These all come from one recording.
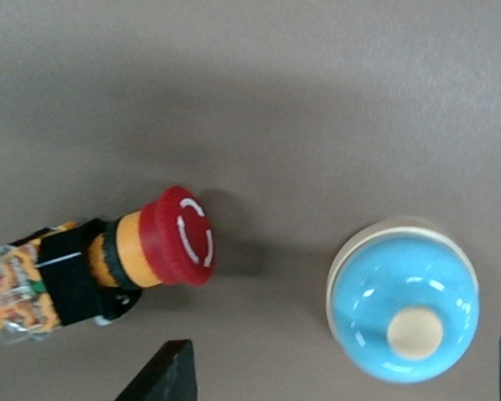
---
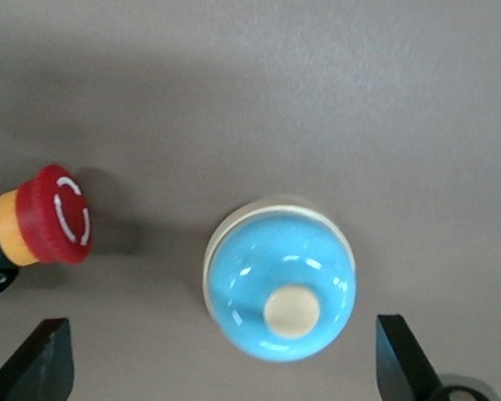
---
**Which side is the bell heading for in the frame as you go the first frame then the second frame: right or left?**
left

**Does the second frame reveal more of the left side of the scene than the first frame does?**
no

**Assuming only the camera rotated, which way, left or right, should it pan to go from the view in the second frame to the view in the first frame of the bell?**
left

